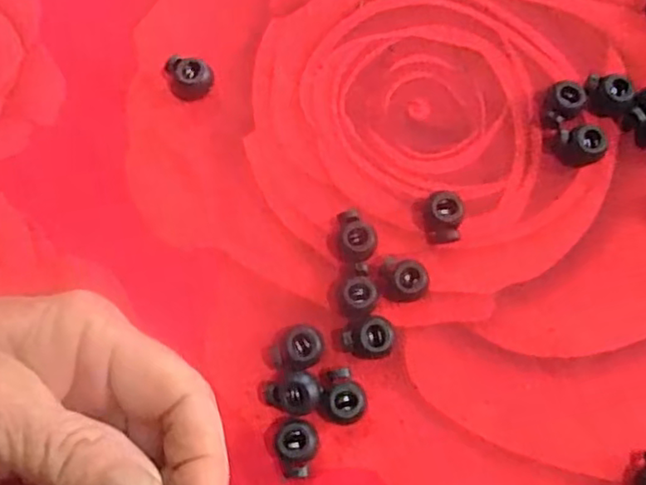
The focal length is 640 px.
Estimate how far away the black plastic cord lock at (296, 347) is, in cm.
23.4
